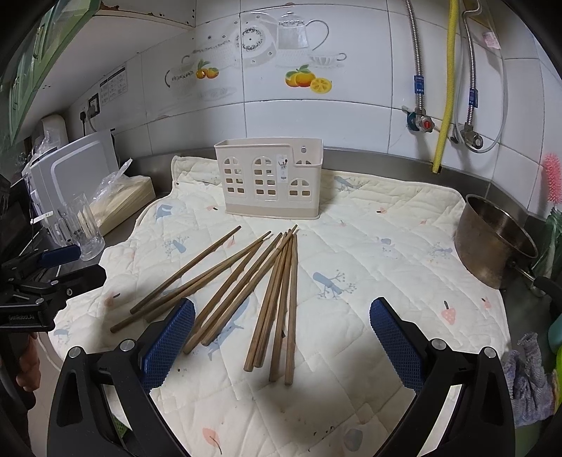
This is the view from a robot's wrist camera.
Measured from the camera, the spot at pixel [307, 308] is 0.247 meters away.
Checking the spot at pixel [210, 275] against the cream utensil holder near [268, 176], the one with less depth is the spot at pixel [210, 275].
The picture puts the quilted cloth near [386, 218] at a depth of 0.405 meters.
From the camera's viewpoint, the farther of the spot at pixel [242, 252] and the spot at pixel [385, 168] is the spot at pixel [385, 168].
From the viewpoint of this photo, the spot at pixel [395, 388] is 0.151 meters away.
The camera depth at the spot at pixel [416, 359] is 0.059 meters.
